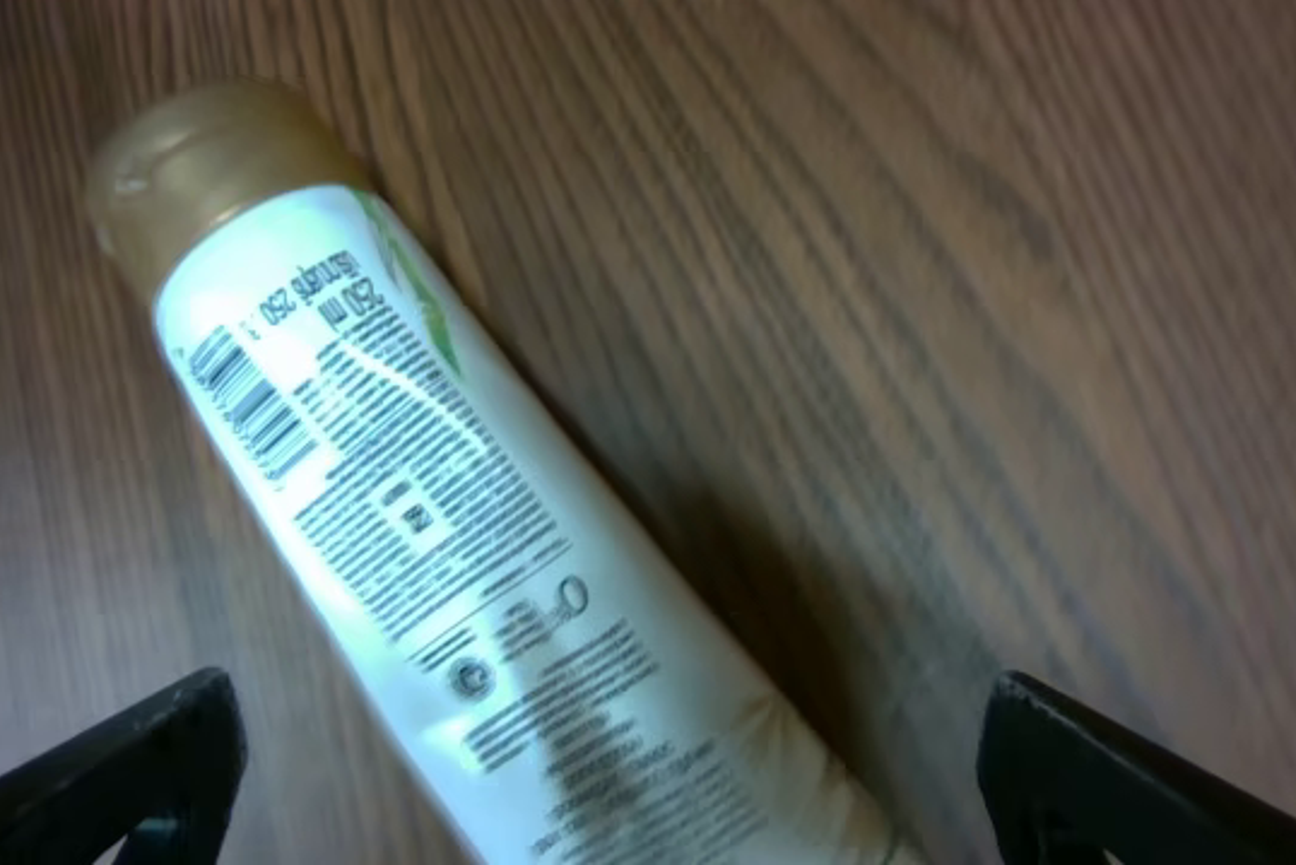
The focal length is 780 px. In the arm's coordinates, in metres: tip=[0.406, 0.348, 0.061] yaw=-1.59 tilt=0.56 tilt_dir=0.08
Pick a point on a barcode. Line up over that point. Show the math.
Barcode: pixel (263, 420)
Spot straight below the gripper: (619, 669)
Gap right in the picture ≈ -0.059 m
Gap up in the picture ≈ 0.040 m
Picture right, in the arm's axes = (cos(yaw), sin(yaw)) = (cos(-1.59), sin(-1.59)) = (-0.019, -1.000)
Picture up, in the arm's axes = (-sin(yaw), cos(yaw)) = (1.000, -0.019)
Move = gap right · picture right + gap up · picture up = -0.059 · (-0.019, -1.000) + 0.040 · (1.000, -0.019) = (0.041, 0.058) m
Target = tip + move = (0.406, 0.348) + (0.041, 0.058) = (0.447, 0.406) m
Length of the move = √(0.041² + 0.058²) = 0.071 m
Lined up to begin with (within 0.02 m)? 0.071 ≥ 0.02, so no
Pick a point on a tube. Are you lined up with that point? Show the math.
Tube: pixel (605, 743)
Spot straight below the gripper: (619, 669)
Gap right in the picture ≈ -0.002 m
Gap up in the picture ≈ -0.012 m
Picture right, in the arm's axes = (cos(yaw), sin(yaw)) = (cos(-1.59), sin(-1.59)) = (-0.019, -1.000)
Picture up, in the arm's axes = (-sin(yaw), cos(yaw)) = (1.000, -0.019)
Move = gap right · picture right + gap up · picture up = -0.002 · (-0.019, -1.000) + (-0.012) · (1.000, -0.019) = (-0.012, 0.002) m
Target = tip + move = (0.406, 0.348) + (-0.012, 0.002) = (0.394, 0.350) m
Length of the move = √((-0.012)² + 0.002²) = 0.012 m
Lined up (within 0.02 m)? 0.012 < 0.02, so yes
